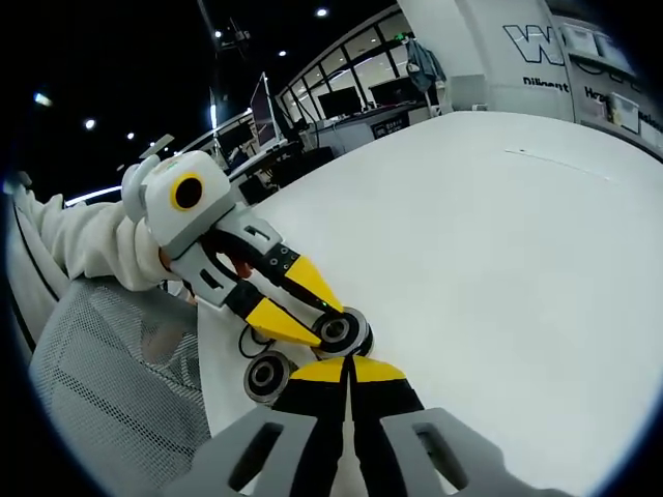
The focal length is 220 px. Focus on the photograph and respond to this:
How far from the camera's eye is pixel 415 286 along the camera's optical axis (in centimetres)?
16.7

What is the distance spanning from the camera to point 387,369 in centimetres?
8.9

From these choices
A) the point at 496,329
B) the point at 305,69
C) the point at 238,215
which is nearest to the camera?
the point at 496,329

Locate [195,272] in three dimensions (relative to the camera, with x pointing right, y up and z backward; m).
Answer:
(-0.106, -0.013, -0.135)

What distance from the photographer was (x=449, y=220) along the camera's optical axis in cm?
21.3

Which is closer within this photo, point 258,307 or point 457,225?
point 258,307

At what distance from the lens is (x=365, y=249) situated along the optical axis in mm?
228

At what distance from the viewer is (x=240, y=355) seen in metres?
0.17

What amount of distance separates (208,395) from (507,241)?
1.005 ft

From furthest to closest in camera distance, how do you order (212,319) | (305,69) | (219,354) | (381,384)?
(305,69) → (212,319) → (219,354) → (381,384)

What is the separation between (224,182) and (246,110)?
619.3cm

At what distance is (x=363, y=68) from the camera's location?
2904 millimetres

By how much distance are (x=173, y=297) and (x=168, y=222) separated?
21.6 cm

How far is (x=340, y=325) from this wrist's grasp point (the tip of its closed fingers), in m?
0.02

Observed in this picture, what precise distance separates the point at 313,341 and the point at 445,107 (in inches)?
100.35

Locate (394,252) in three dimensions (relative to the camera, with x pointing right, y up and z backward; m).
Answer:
(0.051, 0.003, -0.208)

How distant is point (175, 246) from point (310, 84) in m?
5.60

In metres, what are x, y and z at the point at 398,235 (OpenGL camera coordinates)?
(0.060, 0.021, -0.225)

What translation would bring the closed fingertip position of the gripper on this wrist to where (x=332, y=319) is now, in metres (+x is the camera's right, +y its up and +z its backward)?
(-0.010, 0.018, -0.020)

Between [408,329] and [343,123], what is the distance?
7.611ft

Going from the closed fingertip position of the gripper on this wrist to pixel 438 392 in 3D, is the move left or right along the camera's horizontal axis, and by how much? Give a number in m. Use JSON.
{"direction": "right", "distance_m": 0.052}

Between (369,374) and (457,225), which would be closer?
(369,374)

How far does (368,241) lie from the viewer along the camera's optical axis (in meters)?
0.24

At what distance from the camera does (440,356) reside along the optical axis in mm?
115

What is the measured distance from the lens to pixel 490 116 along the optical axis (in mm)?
570

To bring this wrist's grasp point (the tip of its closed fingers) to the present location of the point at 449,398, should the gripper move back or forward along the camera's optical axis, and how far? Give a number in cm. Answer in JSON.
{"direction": "back", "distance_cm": 3.2}

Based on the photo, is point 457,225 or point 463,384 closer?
point 463,384
